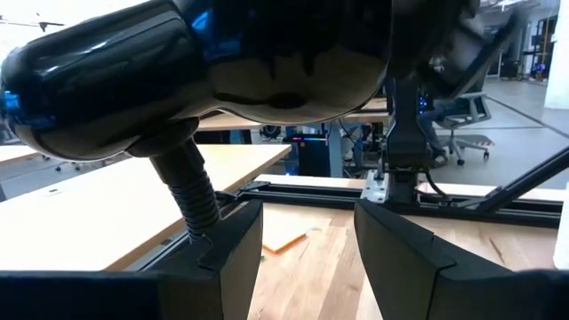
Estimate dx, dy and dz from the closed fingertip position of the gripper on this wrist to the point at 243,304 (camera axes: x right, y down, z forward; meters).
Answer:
(-0.022, 0.019, -0.034)

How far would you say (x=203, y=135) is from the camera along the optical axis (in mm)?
2366

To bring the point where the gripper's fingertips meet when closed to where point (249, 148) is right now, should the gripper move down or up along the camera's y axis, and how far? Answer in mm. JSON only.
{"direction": "up", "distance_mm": 80}

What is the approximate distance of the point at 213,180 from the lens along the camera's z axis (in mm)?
930

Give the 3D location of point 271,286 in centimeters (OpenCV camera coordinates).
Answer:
(-2.2, 17.8, 41.1)

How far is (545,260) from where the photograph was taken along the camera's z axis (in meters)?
0.404

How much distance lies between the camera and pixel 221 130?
6.945 ft

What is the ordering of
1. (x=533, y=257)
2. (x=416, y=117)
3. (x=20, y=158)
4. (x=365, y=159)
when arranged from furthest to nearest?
(x=365, y=159) > (x=20, y=158) > (x=416, y=117) > (x=533, y=257)

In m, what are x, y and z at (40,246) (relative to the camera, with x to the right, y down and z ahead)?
(-0.535, 0.183, 0.618)

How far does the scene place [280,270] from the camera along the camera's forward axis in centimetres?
44.3

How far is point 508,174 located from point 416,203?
8.095 feet

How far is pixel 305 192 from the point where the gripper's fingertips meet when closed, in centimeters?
58.5

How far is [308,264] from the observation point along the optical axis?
451 millimetres

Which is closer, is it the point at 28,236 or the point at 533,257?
the point at 533,257

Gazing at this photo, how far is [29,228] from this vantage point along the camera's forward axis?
0.715 metres

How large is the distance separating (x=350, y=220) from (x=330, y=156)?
65.61 inches

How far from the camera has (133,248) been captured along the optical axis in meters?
0.581

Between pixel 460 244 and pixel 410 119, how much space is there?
0.224 metres

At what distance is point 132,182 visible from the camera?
99.4 centimetres

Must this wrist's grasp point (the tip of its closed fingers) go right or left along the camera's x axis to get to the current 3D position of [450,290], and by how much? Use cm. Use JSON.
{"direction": "right", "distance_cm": 2.1}

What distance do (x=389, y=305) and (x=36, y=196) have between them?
4.036 feet

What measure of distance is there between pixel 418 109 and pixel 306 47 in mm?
469

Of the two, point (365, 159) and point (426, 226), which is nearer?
point (426, 226)

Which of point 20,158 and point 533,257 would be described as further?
point 20,158

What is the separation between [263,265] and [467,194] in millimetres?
428

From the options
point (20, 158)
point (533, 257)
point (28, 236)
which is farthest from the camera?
point (20, 158)

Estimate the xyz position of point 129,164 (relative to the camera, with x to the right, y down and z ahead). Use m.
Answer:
(-0.688, 0.007, 1.251)
